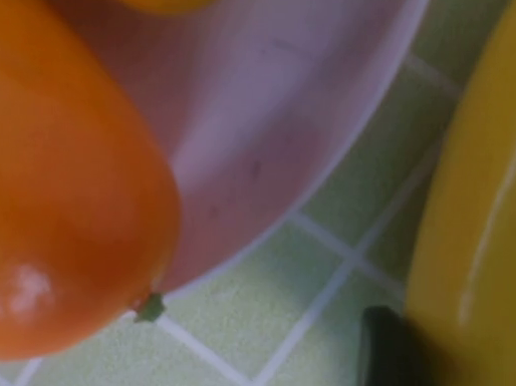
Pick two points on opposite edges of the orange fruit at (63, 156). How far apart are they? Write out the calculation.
Real span ≈ 5.6 cm
Edge pixels: (63, 24), (63, 348)
Apparent span = 348 − 24 = 324 px
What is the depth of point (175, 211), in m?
0.113
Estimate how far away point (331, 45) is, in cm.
12.6
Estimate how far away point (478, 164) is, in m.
0.101
